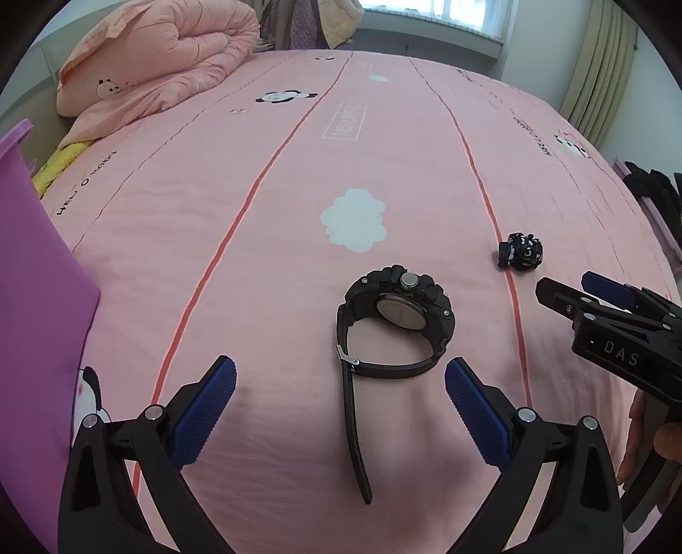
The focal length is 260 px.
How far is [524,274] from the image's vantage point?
0.20 meters

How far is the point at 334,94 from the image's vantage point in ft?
1.39

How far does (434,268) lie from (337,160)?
0.17 m

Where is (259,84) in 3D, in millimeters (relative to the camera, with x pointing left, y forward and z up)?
(213, 504, 519)

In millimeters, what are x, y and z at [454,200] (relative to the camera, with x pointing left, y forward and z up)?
(-118, 246, 88)

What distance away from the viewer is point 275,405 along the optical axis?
13.9cm

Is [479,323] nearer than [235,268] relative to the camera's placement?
Yes

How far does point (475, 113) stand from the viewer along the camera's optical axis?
0.43 meters

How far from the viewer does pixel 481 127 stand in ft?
1.24

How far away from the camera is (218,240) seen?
20.7 centimetres

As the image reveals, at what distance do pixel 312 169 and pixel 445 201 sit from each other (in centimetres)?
14.6

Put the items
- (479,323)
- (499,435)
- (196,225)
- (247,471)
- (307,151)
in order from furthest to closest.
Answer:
(307,151) → (196,225) → (479,323) → (247,471) → (499,435)

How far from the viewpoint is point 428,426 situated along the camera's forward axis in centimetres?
13.3

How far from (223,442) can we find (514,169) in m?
0.46

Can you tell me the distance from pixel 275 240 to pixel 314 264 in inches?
1.66

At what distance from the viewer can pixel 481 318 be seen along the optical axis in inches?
6.83

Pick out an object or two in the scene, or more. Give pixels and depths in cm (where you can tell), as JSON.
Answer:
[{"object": "purple plastic bin", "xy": [38, 307]}, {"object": "pink bedsheet", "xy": [273, 238], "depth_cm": 20.9}, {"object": "black chunky wristwatch", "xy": [398, 318], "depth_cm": 16.0}]

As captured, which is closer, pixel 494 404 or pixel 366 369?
pixel 494 404
